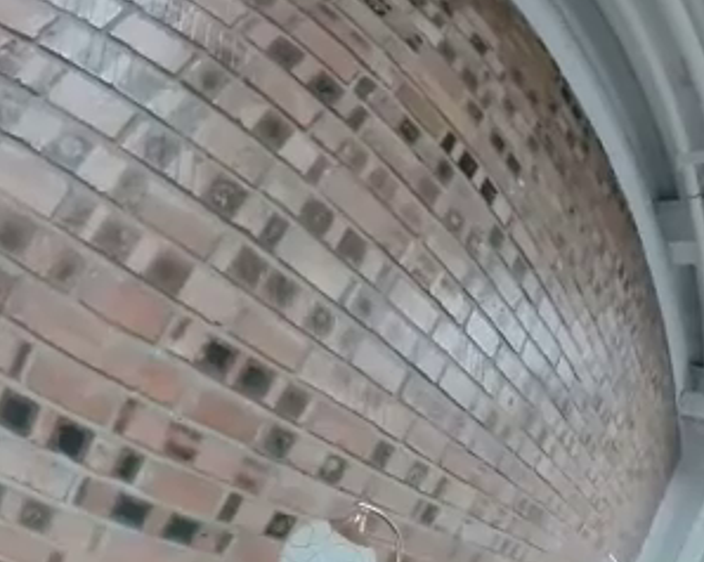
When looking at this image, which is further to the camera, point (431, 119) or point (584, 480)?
point (584, 480)

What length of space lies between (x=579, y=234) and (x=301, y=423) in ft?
3.04

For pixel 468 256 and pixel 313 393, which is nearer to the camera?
pixel 313 393

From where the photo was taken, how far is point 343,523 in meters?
0.40

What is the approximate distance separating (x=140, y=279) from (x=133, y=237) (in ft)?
0.17

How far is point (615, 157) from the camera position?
1.15 metres

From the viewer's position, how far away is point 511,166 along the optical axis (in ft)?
2.60

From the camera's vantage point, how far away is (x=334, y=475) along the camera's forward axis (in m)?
0.51

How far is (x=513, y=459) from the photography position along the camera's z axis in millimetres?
769

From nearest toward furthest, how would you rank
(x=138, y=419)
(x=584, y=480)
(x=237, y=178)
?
(x=138, y=419), (x=237, y=178), (x=584, y=480)

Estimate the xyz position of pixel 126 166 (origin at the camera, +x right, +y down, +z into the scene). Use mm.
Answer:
(-270, -156, 406)

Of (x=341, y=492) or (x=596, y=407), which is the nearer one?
(x=341, y=492)

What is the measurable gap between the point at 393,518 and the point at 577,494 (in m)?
0.90

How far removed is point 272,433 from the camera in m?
0.47

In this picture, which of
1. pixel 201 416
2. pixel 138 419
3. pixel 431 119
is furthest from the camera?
pixel 431 119

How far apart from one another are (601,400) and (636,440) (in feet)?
2.20

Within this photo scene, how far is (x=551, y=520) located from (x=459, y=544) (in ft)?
1.61

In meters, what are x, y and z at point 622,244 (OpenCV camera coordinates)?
(0.947, -0.181, 1.151)

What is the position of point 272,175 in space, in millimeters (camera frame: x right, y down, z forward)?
(-107, -149, 503)

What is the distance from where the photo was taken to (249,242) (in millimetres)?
478

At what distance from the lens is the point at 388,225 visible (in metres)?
0.60

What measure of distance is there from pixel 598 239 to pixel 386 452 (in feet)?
3.12

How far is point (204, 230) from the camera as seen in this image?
448 millimetres
